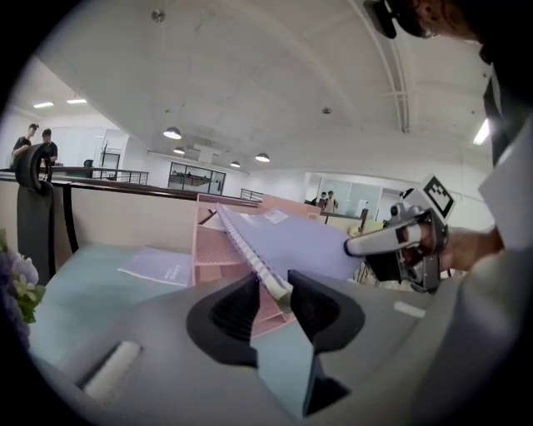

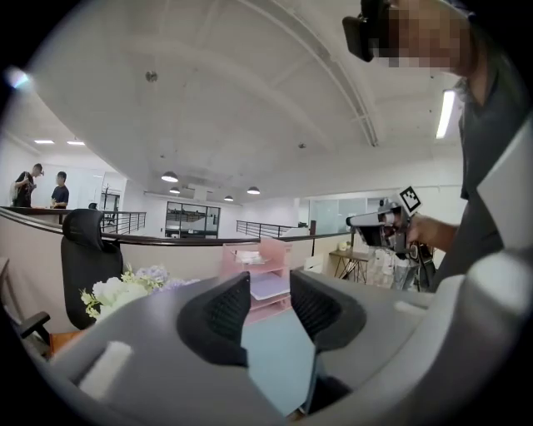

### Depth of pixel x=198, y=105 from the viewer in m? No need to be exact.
2.2 m

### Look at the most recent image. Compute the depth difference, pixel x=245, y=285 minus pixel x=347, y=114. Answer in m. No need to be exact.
-2.1 m

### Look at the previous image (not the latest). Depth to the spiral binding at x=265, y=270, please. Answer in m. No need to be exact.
0.1 m

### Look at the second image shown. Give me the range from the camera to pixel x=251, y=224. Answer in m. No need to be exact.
6.4 m

